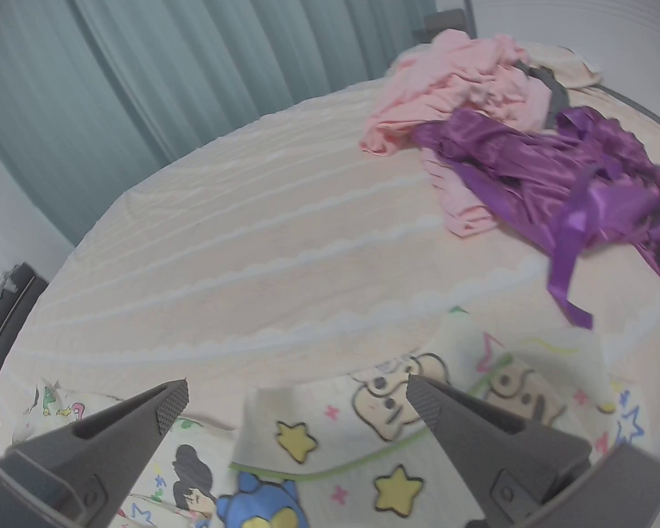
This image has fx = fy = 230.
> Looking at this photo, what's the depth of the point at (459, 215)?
18.4 cm
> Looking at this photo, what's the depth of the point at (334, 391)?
12.5 cm
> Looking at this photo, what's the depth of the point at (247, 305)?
19.3 cm
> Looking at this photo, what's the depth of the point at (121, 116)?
90.3 cm
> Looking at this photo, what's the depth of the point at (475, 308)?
14.1 cm
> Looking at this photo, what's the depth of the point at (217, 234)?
29.2 cm
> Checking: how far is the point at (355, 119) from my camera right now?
46.0 cm
